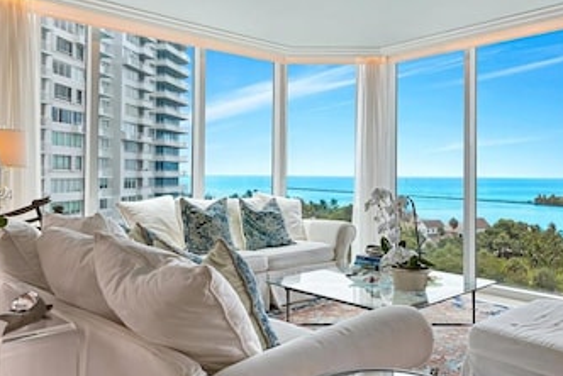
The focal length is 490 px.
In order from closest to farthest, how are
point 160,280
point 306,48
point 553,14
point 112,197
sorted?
point 160,280 < point 553,14 < point 112,197 < point 306,48

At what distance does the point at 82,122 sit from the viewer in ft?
15.1

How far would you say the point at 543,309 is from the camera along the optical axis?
7.92ft

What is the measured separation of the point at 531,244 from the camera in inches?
178

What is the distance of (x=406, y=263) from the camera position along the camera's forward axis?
3.20 meters

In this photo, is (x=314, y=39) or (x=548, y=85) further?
(x=314, y=39)

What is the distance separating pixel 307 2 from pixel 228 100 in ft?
5.75

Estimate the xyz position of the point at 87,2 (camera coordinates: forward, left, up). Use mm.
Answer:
(4243, 1551, 1513)

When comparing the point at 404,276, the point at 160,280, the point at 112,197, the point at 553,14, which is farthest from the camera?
the point at 112,197

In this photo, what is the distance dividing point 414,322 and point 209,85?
4.19m

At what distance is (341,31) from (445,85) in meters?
1.32

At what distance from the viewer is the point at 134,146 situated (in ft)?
16.2

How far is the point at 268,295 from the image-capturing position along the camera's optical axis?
4.25 meters

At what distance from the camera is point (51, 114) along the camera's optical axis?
4405mm

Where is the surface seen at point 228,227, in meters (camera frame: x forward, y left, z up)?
(4.39, 0.44, -0.35)

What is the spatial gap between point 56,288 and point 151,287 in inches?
27.6

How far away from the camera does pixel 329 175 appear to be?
6.00m

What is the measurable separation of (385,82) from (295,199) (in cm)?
174

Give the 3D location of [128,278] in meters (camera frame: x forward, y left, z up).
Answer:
(1.43, 0.42, -0.26)

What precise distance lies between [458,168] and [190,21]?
3.09m

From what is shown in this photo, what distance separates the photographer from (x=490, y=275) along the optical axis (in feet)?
15.9

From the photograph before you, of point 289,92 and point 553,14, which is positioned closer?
point 553,14
